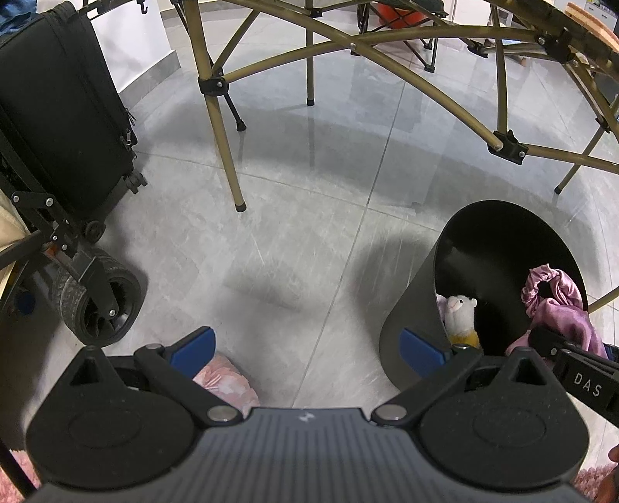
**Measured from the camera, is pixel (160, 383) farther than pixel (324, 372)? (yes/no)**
No.

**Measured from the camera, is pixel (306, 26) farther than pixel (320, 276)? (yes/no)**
No.

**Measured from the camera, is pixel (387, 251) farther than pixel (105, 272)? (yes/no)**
Yes.

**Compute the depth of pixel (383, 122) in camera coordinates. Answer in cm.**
It's about 73.5 cm away.

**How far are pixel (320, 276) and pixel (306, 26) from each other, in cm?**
roughly 40.8 cm

